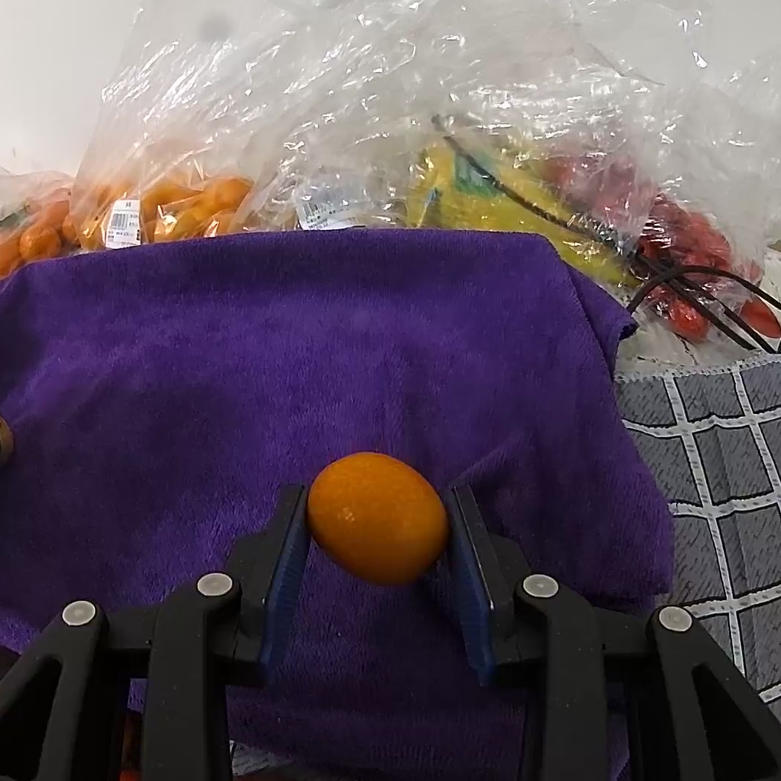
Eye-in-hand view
> Once the photo is flipped top to bottom, which side of the frame holds the purple towel at <164, 384>, right or left?
Left.
> Where would you grab the purple towel at <164, 384>, its left or right side, to pull it out toward the nearest side edge of the image?
Left.
